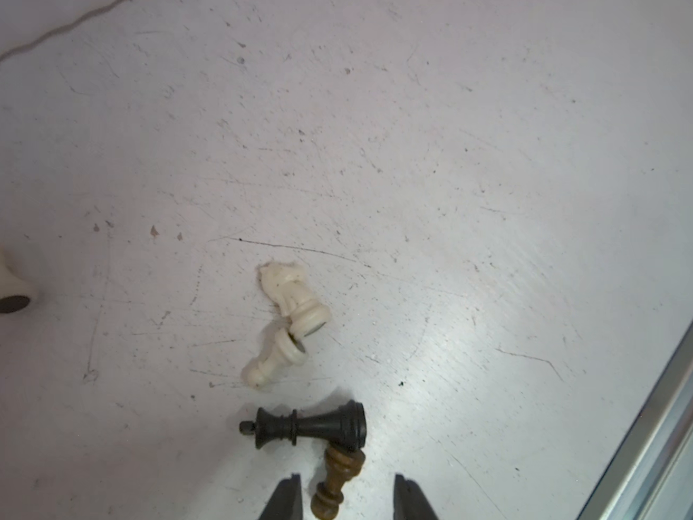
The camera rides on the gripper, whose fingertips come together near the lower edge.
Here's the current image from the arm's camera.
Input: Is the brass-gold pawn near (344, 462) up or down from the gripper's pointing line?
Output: down
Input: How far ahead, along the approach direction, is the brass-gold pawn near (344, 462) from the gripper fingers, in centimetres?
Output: around 2.9 cm
